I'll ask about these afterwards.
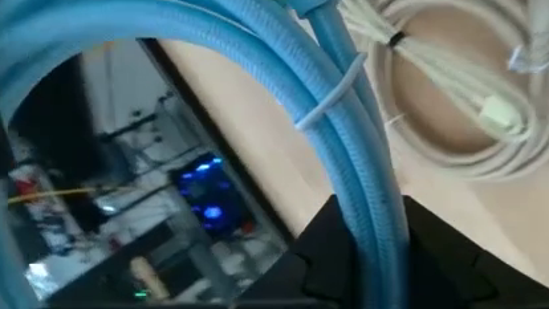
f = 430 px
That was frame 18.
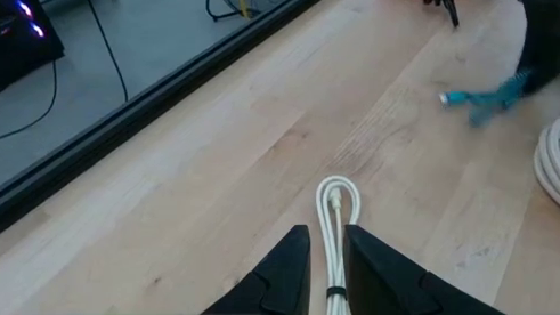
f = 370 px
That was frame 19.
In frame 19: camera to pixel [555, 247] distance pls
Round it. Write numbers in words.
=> Twenty-three centimetres
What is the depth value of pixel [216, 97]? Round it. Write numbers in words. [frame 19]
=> Thirty-six centimetres
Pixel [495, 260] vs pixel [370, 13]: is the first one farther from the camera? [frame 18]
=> No
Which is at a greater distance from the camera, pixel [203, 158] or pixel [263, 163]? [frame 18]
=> Pixel [203, 158]
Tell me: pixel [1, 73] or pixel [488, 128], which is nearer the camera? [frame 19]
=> Pixel [488, 128]
